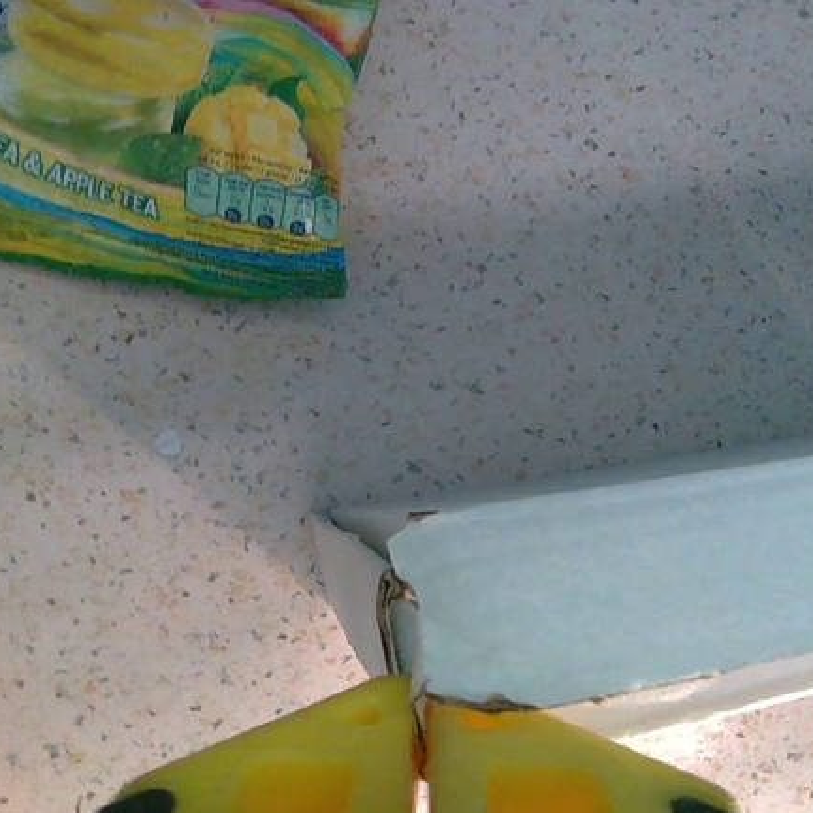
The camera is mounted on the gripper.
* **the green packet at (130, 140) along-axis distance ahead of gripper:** 12.9cm
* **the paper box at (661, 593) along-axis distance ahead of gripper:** 1.1cm
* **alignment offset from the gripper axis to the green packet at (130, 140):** 7.4cm to the left, 5.9cm up
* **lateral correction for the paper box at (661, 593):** 3.1cm to the right
